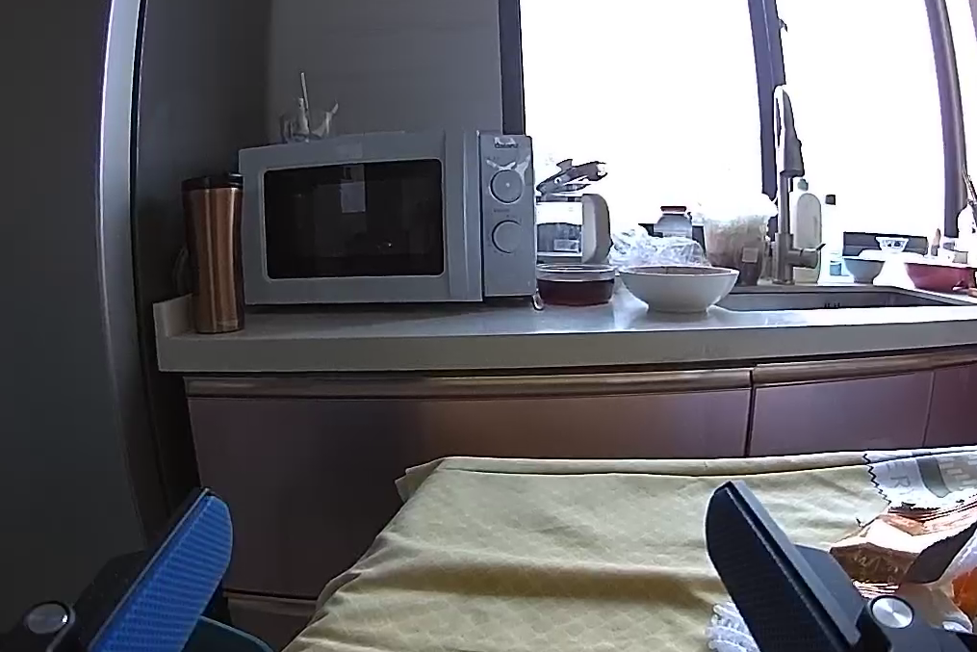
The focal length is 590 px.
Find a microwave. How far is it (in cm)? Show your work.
Position in the image: (389, 215)
Endpoints: (386, 132), (389, 301)
Size in pixels = sqrt((389 - 386)^2 + (301 - 132)^2) = 169 px
Actual size ≈ 24.2 cm
Distance = focal length * actual size / size in pixels = 590 * 24.2 / 169 = 84.5 cm
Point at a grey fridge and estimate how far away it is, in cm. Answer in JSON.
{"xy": [40, 24], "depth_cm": 51.7}
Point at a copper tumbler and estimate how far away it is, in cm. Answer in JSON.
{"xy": [212, 202], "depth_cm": 68.3}
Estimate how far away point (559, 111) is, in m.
1.290
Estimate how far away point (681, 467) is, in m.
0.454
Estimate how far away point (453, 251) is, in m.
0.811
